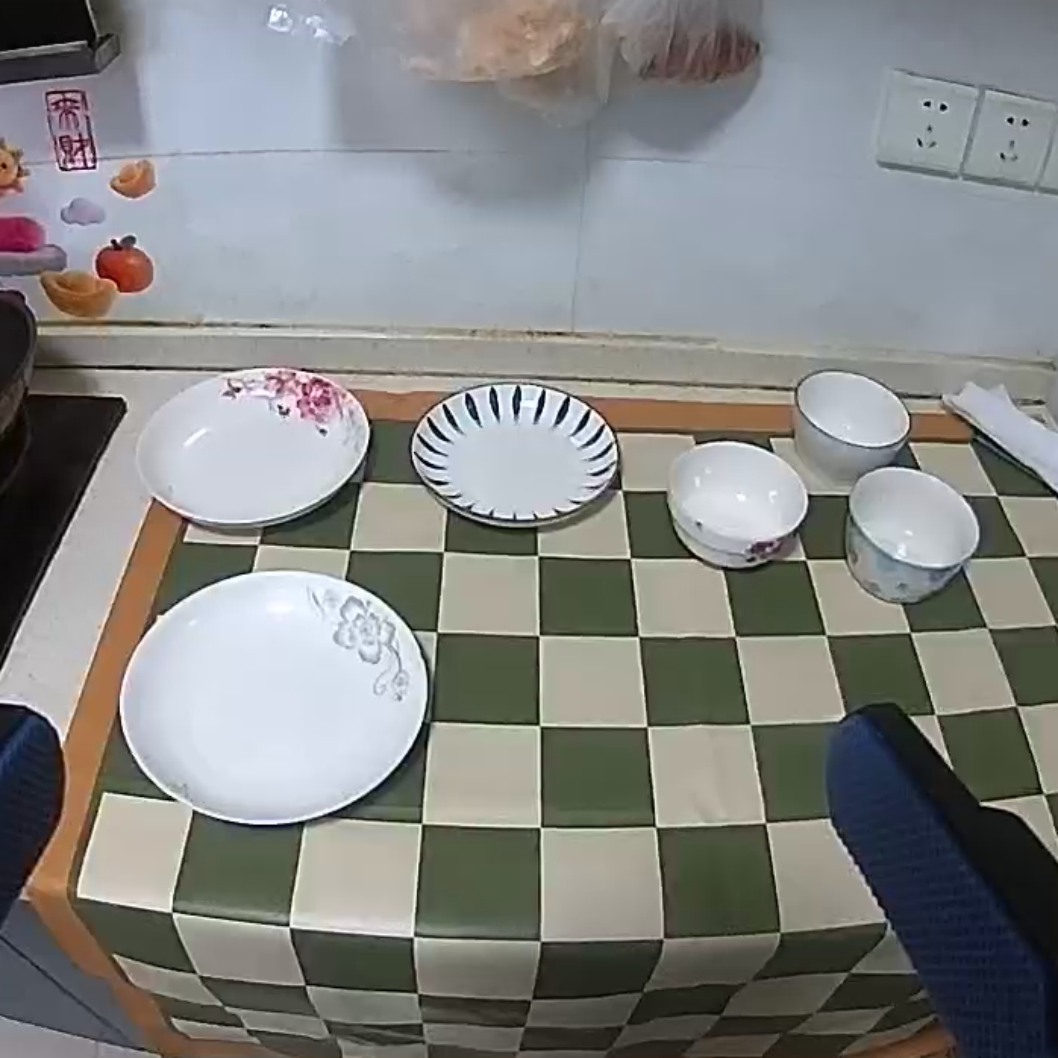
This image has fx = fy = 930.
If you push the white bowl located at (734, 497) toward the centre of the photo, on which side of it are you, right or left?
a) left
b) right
b
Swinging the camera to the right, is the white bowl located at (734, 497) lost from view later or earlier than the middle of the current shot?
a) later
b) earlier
a
